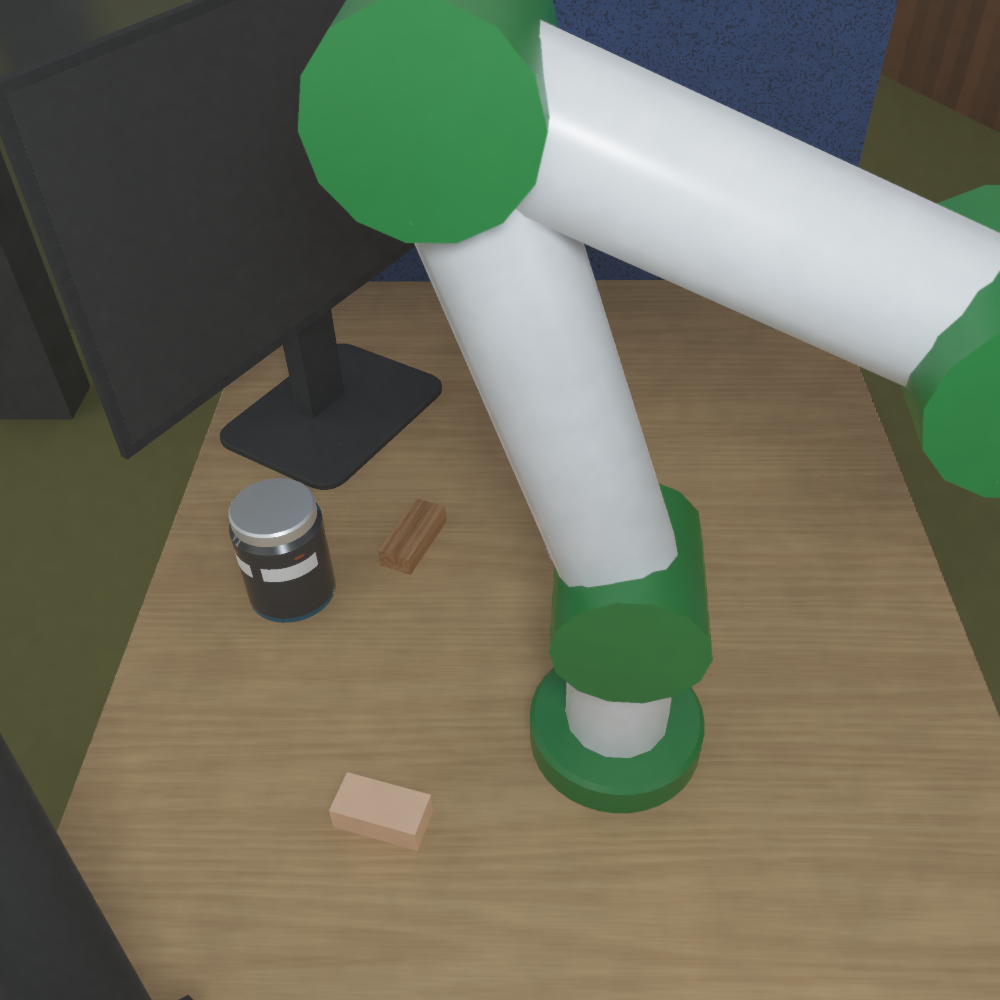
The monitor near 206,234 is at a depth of 85.8cm.
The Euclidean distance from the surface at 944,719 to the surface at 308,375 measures 70.1cm.
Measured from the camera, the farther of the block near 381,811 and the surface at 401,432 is the surface at 401,432.
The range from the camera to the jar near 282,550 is 83.8cm.
